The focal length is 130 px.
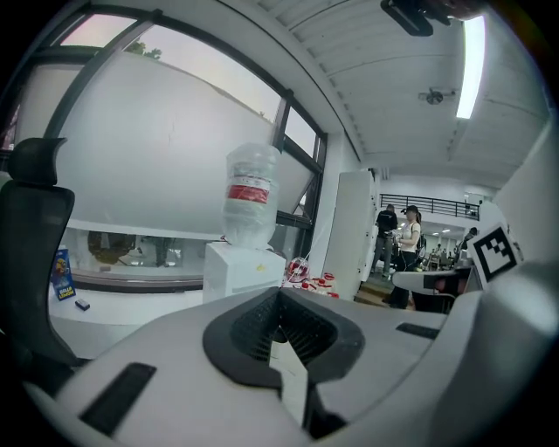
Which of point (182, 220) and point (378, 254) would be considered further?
point (378, 254)

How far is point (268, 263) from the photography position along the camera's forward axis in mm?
534

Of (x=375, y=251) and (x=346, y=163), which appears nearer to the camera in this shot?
(x=346, y=163)

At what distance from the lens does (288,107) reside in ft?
3.902

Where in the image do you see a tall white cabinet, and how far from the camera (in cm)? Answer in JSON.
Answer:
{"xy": [349, 237], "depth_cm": 144.9}

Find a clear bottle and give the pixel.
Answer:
[250,196]

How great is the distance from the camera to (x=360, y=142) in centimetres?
206.0

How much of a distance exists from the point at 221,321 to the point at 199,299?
0.981 meters

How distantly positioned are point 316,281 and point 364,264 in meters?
0.931

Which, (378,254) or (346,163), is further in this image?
(378,254)

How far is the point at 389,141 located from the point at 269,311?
3097 millimetres

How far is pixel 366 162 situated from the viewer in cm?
237.7

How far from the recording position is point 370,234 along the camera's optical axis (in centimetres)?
160.9

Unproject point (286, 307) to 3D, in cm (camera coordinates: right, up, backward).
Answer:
(0.7, -6.6, -9.3)

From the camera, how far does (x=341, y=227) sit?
60.34 inches

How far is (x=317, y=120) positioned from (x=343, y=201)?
125.2 centimetres

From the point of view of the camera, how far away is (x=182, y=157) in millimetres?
712

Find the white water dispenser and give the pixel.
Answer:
[239,272]

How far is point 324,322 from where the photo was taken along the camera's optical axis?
0.061 meters

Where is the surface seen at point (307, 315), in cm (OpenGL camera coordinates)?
(1.8, -5.9, -7.3)
